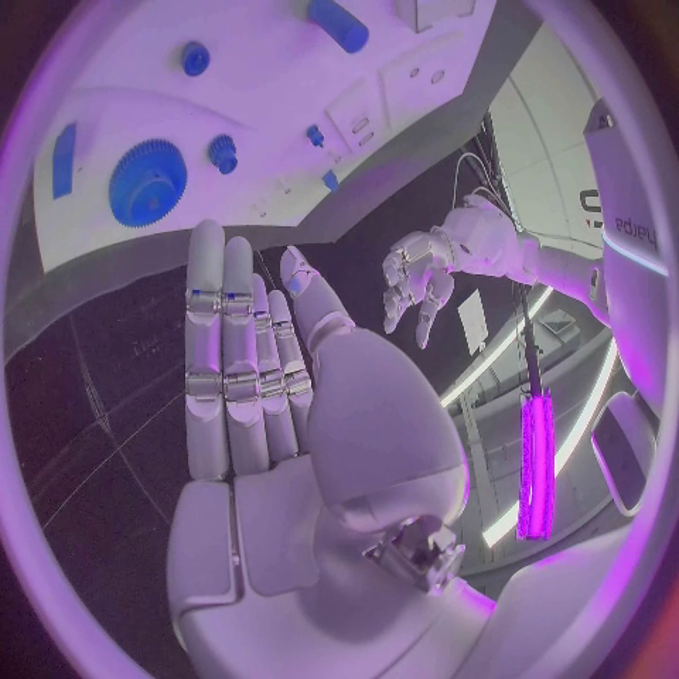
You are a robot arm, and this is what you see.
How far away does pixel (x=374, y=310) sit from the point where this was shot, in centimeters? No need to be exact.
102 cm.
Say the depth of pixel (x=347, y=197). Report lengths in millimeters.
405 mm.
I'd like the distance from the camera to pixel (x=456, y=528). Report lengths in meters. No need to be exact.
1.78 m.
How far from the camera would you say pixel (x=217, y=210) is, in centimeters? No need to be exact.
17 cm.
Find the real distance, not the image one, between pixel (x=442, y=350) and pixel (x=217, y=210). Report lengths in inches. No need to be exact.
49 in.
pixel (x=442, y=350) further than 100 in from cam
No.
